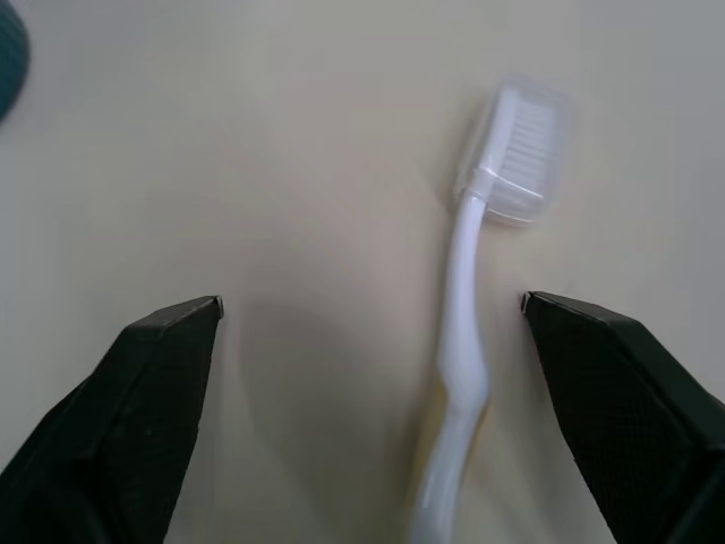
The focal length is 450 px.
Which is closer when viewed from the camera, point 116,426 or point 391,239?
point 116,426

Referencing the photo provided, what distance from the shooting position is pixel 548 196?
0.11 metres

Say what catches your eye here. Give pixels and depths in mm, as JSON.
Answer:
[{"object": "cream-white toothbrush", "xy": [465, 341], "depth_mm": 93}]

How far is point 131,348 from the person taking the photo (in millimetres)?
67

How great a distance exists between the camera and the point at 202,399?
0.09 m

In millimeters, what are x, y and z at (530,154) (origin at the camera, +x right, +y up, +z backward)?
(43, 29, -110)

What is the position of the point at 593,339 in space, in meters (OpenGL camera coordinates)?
(0.040, -0.012, -0.074)

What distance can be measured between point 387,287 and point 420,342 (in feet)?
0.05

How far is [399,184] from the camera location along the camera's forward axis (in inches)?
4.53

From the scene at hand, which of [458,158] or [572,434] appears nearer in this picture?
[572,434]

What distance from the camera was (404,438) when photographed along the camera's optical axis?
0.10 meters

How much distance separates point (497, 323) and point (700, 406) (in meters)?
0.04

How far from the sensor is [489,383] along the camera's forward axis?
0.09 metres

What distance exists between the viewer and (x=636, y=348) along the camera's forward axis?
0.220 ft

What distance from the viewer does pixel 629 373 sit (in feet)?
0.21

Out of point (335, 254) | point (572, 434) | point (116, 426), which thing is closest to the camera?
point (116, 426)

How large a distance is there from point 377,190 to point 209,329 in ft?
0.18

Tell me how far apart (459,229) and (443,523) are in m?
0.06
